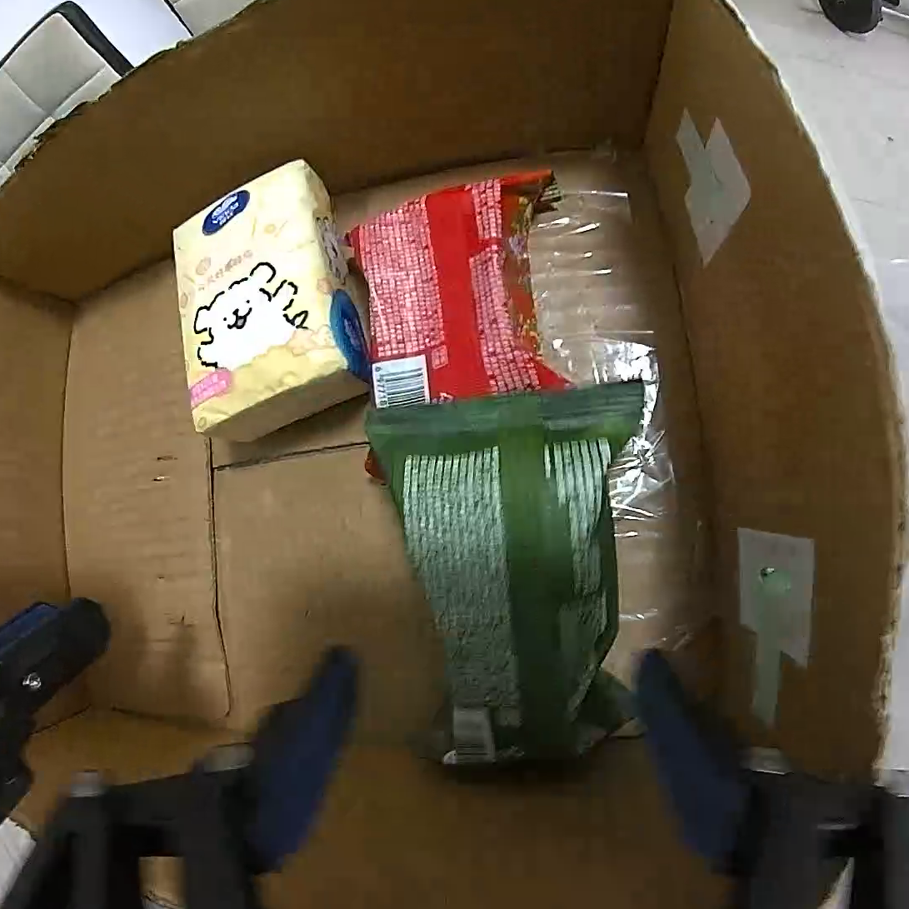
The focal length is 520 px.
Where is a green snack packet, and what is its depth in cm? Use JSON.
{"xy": [521, 575], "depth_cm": 12.9}
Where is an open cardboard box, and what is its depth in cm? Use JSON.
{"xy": [764, 375], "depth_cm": 11.0}
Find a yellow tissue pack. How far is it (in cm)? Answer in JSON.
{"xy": [260, 299], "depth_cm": 14.7}
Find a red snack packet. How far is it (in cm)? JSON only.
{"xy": [456, 290], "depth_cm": 14.6}
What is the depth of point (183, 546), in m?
0.199
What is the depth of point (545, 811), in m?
0.135
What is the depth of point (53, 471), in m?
0.206
